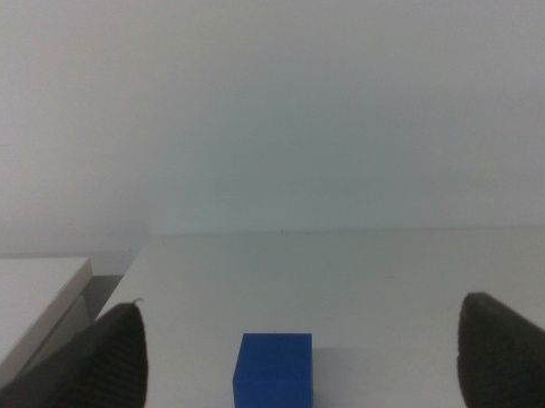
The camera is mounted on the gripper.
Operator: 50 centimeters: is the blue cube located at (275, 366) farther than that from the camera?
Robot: no
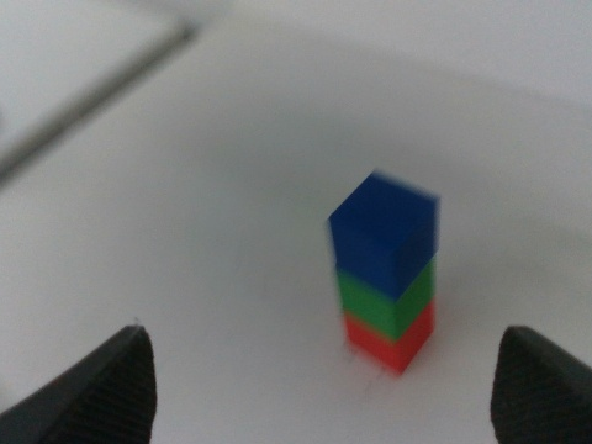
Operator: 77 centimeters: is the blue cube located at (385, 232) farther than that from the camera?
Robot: no
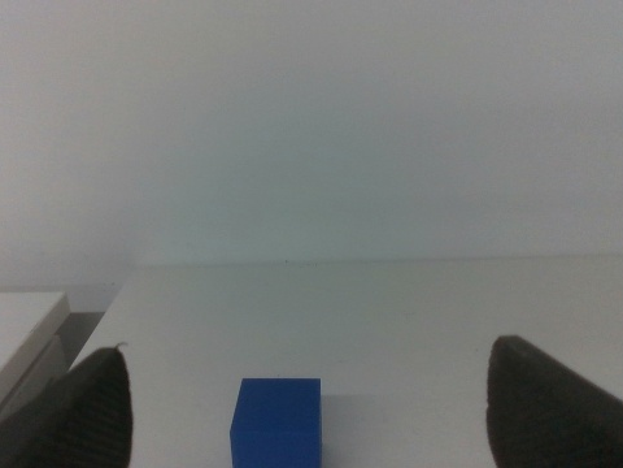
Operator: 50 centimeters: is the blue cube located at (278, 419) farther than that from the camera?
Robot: no
